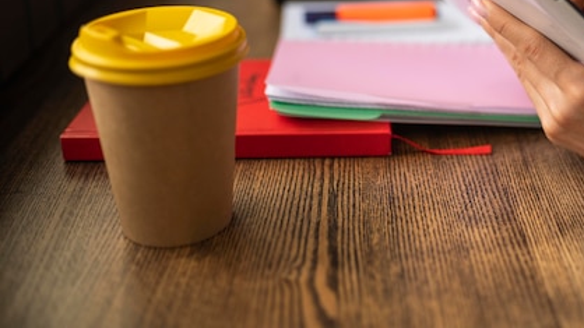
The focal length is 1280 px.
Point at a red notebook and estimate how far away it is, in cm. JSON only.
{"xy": [261, 130], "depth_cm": 75.8}
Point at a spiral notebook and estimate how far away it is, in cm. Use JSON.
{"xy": [394, 73], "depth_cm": 84.2}
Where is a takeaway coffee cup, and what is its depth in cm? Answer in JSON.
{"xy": [165, 117], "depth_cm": 63.6}
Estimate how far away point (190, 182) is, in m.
0.655
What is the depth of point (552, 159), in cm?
76.5
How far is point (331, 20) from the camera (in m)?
1.004
